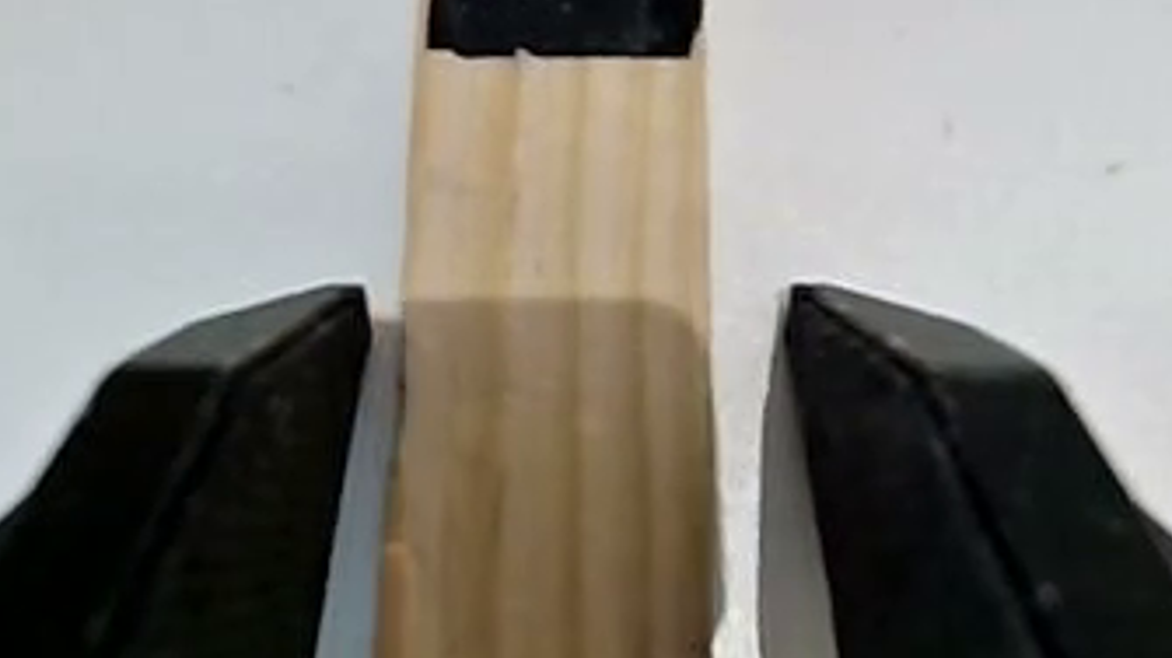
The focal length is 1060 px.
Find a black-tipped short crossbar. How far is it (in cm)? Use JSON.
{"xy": [558, 155], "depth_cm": 9.8}
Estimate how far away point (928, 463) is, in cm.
6.9
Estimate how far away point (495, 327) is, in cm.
9.4
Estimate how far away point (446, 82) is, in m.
0.100
